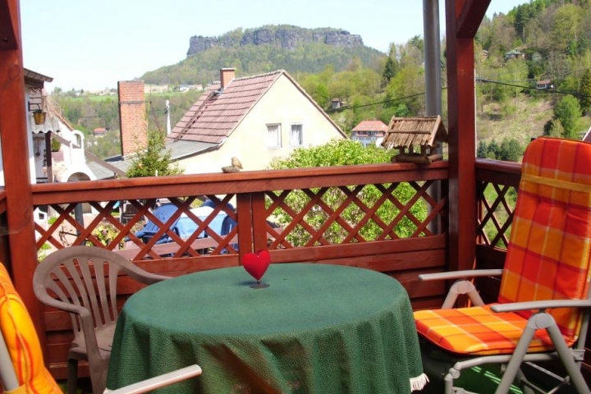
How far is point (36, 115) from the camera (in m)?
10.188
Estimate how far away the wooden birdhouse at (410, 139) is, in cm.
360.0
